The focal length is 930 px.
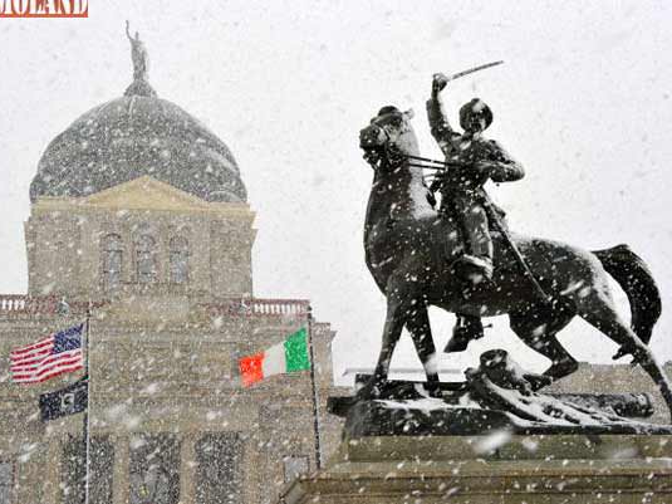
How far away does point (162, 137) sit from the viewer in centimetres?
4827

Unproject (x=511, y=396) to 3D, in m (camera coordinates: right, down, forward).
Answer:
(1.19, 0.98, 6.31)

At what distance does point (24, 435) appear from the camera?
112 feet

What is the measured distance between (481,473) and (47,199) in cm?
4105

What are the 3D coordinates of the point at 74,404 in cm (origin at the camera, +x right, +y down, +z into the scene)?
(-594, 346, 2114)

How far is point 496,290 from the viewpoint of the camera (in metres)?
6.95

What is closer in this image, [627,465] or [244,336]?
[627,465]

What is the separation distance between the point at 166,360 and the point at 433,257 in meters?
30.0

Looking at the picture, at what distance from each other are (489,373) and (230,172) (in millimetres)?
43398

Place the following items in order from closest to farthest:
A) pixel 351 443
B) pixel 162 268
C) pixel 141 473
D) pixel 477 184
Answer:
pixel 351 443
pixel 477 184
pixel 141 473
pixel 162 268

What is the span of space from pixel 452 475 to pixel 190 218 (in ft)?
131

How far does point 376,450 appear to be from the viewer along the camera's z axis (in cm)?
575

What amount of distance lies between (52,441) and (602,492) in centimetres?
2934

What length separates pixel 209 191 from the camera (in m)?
47.5

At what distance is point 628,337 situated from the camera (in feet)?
22.7

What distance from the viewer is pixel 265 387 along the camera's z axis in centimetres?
3528

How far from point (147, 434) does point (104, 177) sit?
17534 millimetres

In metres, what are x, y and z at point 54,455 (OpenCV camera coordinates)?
(-9.73, 7.03, 32.11)

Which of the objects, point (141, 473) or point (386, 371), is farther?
point (141, 473)

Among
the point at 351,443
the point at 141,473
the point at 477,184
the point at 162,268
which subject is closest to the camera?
the point at 351,443

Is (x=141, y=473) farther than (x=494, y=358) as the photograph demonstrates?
Yes

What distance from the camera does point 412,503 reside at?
5.51 m

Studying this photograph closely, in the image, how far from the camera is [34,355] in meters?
23.6
